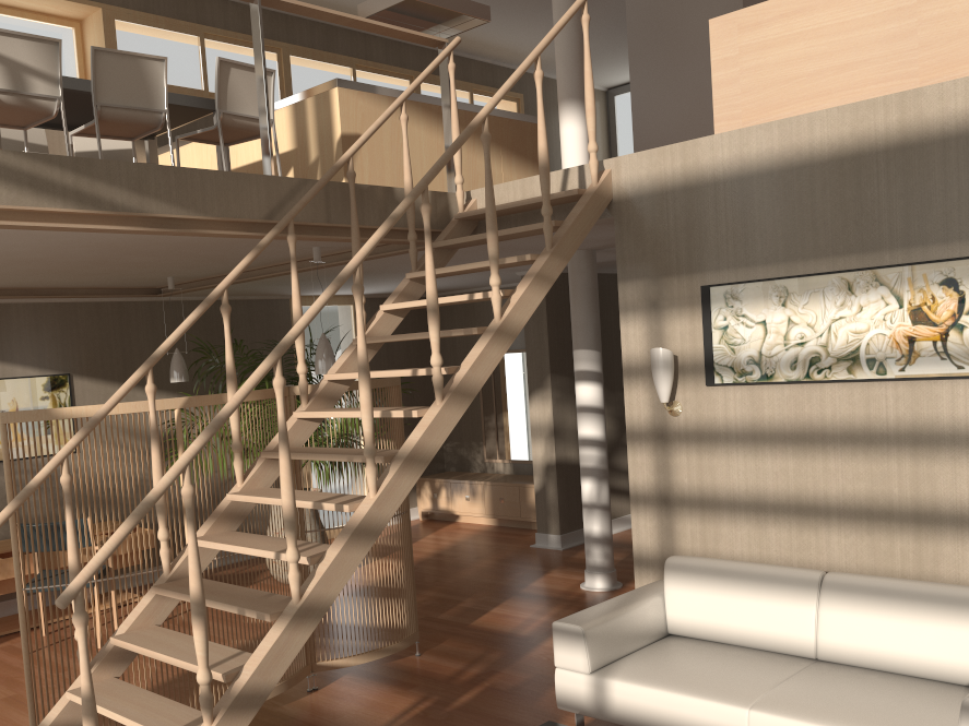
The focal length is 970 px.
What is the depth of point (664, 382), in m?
4.771
